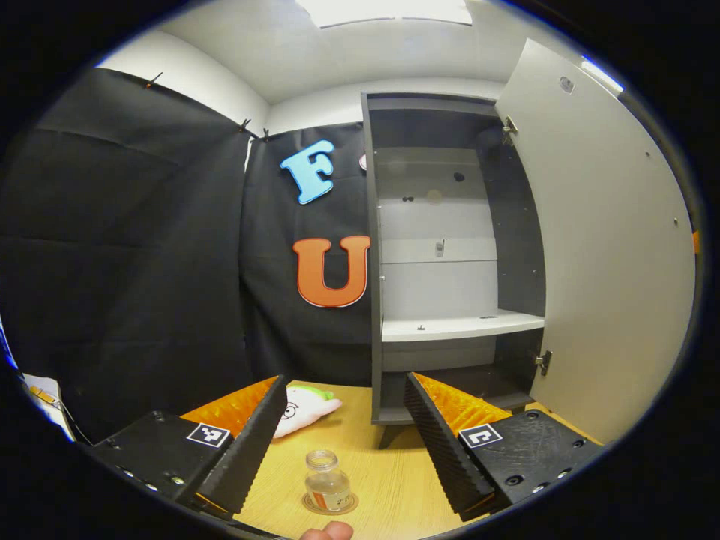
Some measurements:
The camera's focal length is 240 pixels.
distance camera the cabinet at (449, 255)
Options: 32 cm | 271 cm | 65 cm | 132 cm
65 cm

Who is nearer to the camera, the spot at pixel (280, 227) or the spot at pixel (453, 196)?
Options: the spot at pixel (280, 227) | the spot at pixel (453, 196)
the spot at pixel (453, 196)

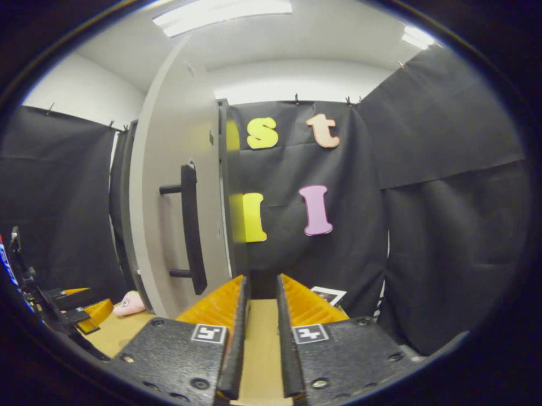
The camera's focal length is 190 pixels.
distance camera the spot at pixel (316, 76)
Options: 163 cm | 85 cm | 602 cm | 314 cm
85 cm

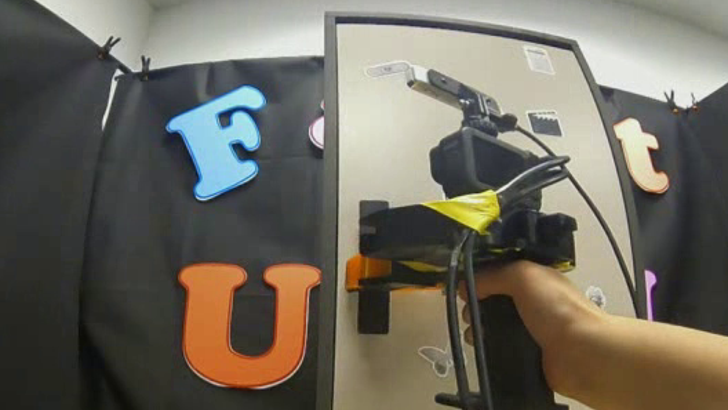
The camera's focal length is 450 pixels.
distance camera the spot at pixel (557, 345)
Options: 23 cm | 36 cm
23 cm

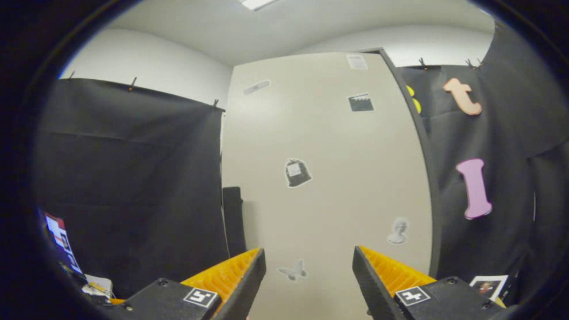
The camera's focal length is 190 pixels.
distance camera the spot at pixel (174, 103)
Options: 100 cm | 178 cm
100 cm

